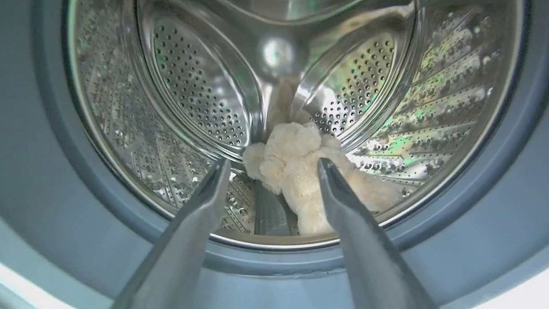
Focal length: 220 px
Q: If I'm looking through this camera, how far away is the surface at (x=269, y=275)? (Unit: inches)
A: Estimated at 8.7 inches.
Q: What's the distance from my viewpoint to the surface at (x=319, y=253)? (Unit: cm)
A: It's about 23.7 centimetres away.
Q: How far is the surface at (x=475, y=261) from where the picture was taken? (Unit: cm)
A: I'd say 15.0 centimetres.
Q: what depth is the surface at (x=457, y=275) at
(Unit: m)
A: About 0.155 metres from the camera.
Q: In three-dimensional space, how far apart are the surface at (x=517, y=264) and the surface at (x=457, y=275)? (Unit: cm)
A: Around 3.7 centimetres.
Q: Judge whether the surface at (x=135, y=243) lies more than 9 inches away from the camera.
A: No
